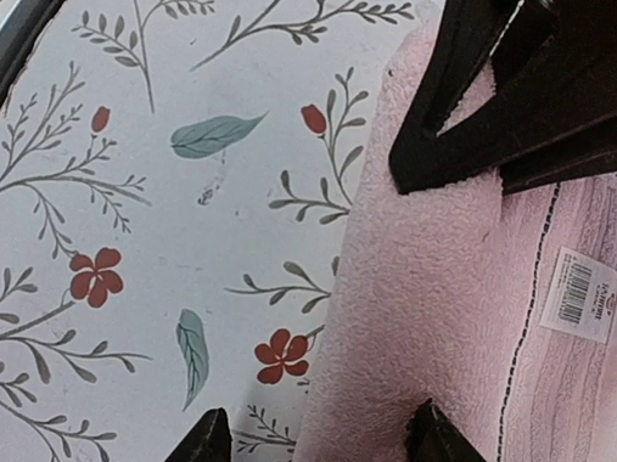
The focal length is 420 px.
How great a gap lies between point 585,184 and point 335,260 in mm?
108

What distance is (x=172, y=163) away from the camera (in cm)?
12.2

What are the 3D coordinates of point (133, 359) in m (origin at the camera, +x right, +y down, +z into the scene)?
(-0.054, 0.040, 0.116)

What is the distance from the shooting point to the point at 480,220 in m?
0.100

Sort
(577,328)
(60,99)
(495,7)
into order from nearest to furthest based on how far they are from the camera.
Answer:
(495,7)
(60,99)
(577,328)

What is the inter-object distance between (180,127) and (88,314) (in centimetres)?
6.5

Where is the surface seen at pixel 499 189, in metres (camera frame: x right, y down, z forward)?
(0.050, -0.011, 0.101)

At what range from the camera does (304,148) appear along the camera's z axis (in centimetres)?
13.3

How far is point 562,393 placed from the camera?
0.456 feet

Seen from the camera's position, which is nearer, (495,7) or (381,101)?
(495,7)

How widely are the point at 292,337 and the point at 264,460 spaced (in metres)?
0.044

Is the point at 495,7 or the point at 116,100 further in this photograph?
the point at 116,100

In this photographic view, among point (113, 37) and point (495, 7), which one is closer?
point (495, 7)

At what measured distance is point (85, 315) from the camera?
0.371 feet

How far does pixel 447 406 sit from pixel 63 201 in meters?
0.124

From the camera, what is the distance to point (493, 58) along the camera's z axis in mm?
107

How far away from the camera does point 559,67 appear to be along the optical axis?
62 mm

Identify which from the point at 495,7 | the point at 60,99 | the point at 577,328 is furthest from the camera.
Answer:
the point at 577,328

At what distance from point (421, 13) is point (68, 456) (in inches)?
8.24

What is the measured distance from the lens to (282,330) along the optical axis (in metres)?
0.128

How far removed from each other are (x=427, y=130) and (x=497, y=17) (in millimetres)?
35

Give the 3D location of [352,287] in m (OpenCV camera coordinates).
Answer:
(0.011, 0.014, 0.105)

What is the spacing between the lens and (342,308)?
105mm
